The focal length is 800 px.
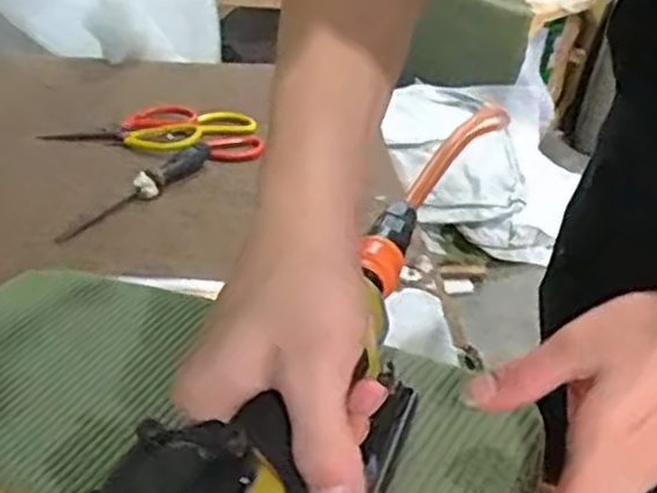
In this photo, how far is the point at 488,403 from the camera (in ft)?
1.27

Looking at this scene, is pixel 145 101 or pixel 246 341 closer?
pixel 246 341

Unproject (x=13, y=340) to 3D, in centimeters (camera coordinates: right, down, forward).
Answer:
(-20.0, 6.0, 50.3)

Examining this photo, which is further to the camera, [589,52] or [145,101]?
[589,52]

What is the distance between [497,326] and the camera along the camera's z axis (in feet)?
4.62

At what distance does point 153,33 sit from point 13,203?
0.55 m

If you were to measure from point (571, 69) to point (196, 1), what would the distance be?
2.991 feet

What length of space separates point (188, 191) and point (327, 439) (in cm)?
69.1

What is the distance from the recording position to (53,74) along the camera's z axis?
3.376 feet

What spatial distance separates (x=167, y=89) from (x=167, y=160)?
206 mm

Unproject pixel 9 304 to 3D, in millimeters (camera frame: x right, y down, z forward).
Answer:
(-215, 39, 535)

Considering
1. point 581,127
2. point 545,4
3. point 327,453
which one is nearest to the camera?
point 327,453

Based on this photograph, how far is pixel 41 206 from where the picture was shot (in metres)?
0.86

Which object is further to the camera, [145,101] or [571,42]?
[571,42]

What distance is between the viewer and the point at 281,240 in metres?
0.31

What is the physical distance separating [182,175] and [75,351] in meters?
0.49

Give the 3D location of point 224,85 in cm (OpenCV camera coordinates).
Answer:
(-15.0, -23.1, 116.4)

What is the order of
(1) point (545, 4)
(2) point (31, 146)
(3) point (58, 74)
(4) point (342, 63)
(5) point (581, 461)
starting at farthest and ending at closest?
(1) point (545, 4)
(3) point (58, 74)
(2) point (31, 146)
(5) point (581, 461)
(4) point (342, 63)

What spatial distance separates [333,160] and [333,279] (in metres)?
0.05

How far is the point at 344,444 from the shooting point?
0.914ft

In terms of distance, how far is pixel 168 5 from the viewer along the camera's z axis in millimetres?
1407

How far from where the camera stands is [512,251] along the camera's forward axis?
1.47 meters

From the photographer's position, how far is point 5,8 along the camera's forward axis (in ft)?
3.55
